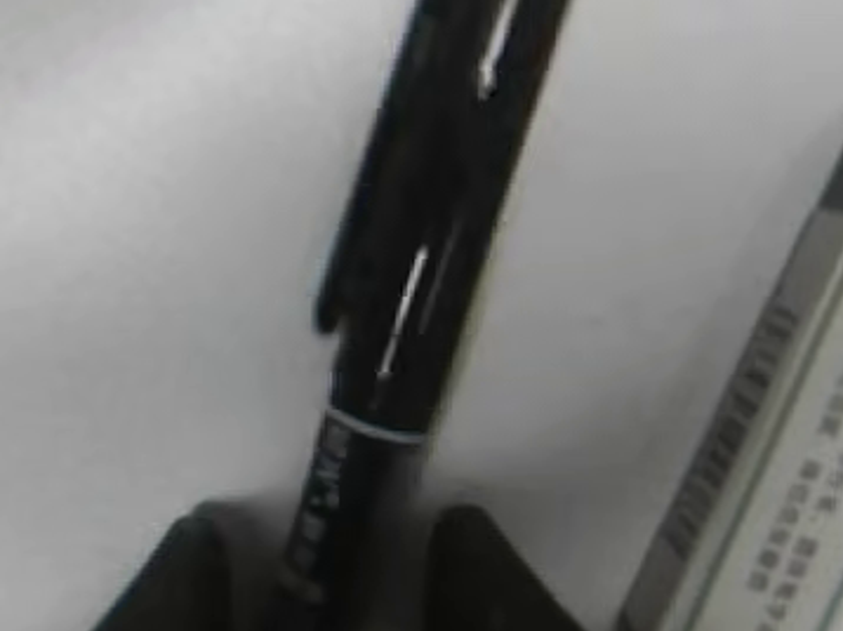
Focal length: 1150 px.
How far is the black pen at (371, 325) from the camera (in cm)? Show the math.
Real span ≈ 1.4 cm
Edges: (317, 308), (454, 351)
Apparent span = sqrt((454 - 317)^2 + (351 - 308)^2) = 144 px
Depth = focal length * real span / apparent span = 1150 * 1.4 / 144 = 11.2 cm
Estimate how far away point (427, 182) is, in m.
0.108
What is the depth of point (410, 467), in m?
0.117
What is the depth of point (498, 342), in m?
0.114
